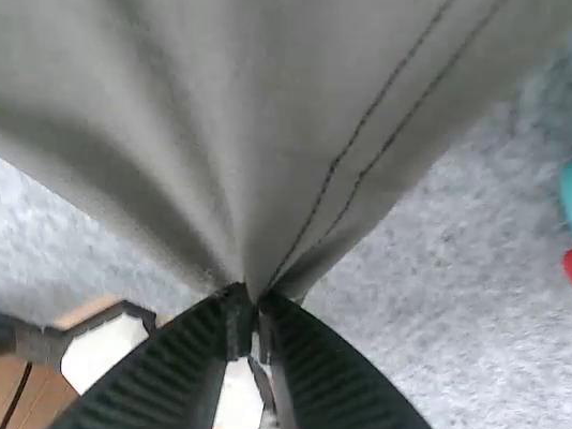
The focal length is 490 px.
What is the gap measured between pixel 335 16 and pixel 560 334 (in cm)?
16.7

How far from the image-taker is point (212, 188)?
146mm

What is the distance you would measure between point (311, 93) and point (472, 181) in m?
0.07

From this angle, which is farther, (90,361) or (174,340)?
(90,361)

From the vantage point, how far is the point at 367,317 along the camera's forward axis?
8.62 inches

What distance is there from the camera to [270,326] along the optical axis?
12.1 cm

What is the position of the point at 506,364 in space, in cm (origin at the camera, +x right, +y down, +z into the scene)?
(10.1, 6.9, 22.7)

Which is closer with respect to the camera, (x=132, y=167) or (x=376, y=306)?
(x=132, y=167)

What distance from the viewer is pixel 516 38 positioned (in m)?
0.12

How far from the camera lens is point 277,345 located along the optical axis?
0.11 m

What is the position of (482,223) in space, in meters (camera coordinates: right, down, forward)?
(0.069, 0.003, 0.174)

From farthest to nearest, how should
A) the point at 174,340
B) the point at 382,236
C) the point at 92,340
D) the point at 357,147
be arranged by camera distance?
the point at 92,340
the point at 382,236
the point at 357,147
the point at 174,340

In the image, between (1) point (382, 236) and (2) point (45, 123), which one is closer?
(2) point (45, 123)

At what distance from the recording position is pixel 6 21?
13.1cm

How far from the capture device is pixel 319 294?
21.3 cm

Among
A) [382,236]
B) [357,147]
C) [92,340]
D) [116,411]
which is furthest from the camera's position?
[92,340]

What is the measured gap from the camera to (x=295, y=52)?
12.5 cm

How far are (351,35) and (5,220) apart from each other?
0.17m

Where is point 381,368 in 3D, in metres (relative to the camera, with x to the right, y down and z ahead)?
(0.048, 0.077, 0.244)

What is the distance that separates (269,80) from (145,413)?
85 mm

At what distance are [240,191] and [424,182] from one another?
6.5 centimetres

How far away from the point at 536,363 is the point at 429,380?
49 mm

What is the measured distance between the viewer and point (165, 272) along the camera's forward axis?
218mm
